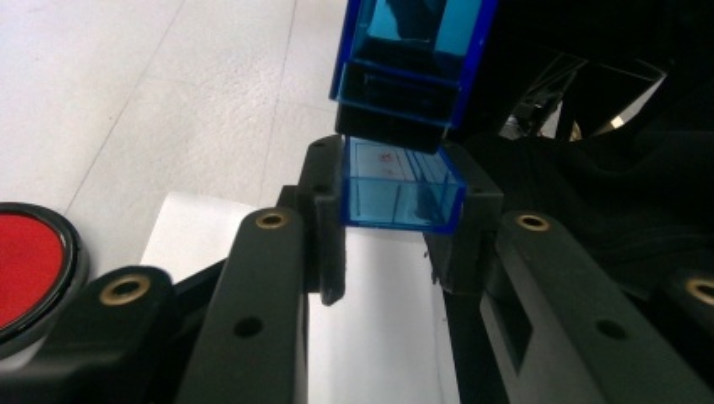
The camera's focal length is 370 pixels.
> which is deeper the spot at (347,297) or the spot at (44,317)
The spot at (347,297) is further away.
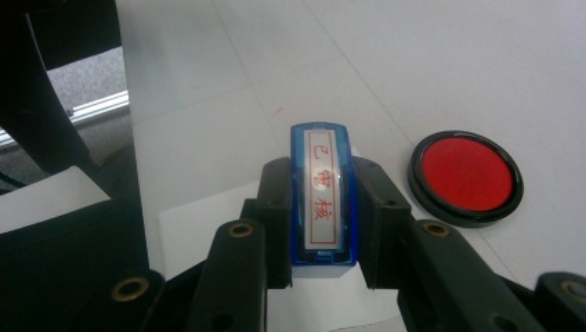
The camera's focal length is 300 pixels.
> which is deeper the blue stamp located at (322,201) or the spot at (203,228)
The spot at (203,228) is further away.
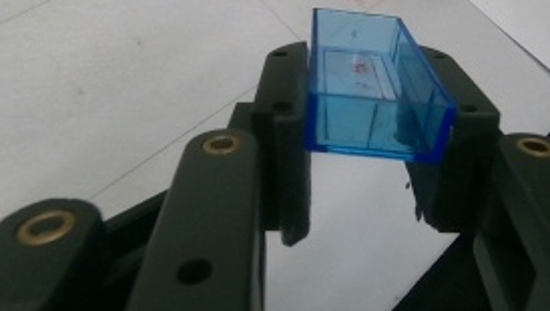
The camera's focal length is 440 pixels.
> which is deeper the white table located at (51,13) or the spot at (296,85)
The white table located at (51,13) is further away.
